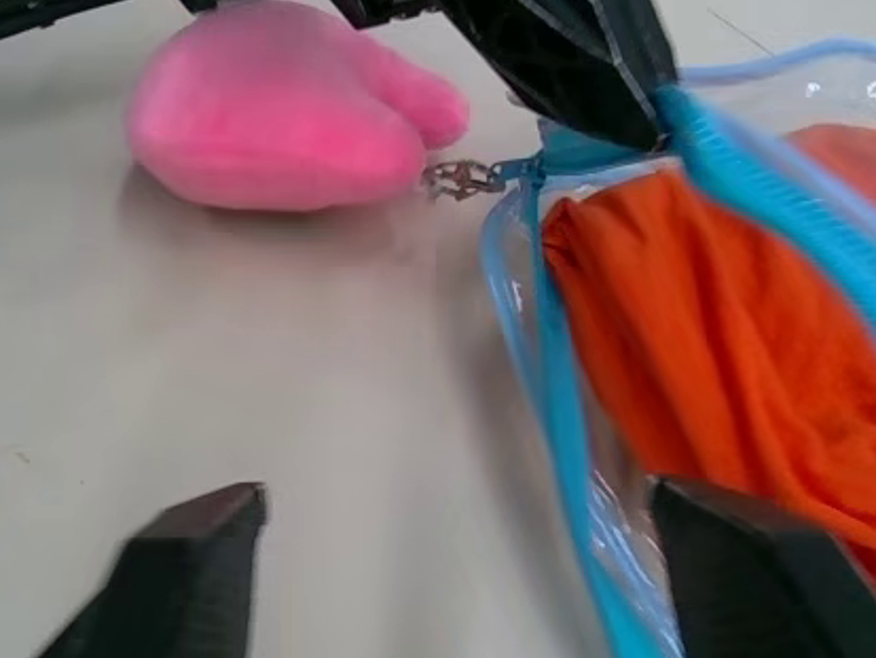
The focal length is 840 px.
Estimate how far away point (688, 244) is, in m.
0.21
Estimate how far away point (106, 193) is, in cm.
27.3
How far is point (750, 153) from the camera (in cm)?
15.2
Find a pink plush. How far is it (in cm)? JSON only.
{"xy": [276, 111], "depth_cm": 23.4}
